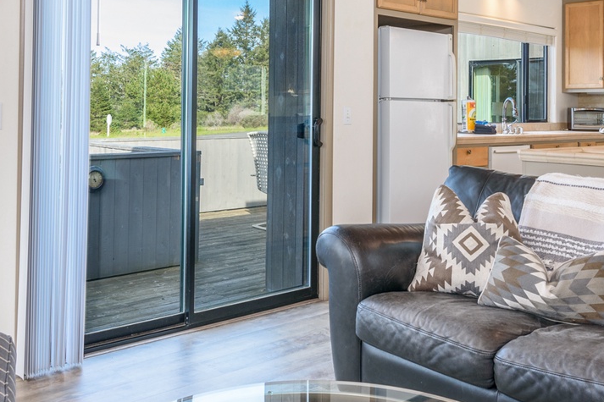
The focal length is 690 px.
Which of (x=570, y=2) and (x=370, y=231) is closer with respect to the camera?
(x=370, y=231)

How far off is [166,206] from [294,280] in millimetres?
1007

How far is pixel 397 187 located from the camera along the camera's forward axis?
179 inches

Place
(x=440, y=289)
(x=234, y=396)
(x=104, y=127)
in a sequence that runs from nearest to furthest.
(x=234, y=396) < (x=440, y=289) < (x=104, y=127)

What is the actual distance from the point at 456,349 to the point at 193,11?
2.15 metres

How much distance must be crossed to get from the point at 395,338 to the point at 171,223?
5.14ft

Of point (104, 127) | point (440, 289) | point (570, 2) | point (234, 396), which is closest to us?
point (234, 396)

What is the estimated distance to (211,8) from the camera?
3548 millimetres

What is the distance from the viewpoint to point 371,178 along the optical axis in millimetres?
4420

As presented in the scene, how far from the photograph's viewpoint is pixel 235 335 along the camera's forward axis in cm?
359

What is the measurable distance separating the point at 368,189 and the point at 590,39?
4091 mm

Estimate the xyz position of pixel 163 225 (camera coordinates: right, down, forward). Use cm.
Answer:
(-71, 11, 357)

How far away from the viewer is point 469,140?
520cm

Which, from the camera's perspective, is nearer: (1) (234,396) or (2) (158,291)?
(1) (234,396)

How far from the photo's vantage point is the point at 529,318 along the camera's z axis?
232 cm

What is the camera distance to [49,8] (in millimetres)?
2846

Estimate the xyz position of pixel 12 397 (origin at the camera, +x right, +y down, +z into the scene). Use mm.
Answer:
(-750, 497, 1864)

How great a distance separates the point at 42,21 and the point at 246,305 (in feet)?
6.17

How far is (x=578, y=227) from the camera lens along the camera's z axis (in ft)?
8.16

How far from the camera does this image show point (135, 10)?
329cm

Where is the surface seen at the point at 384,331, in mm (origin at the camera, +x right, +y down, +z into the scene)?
(282, 436, 2466)

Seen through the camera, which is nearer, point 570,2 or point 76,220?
point 76,220

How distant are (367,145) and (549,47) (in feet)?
12.8
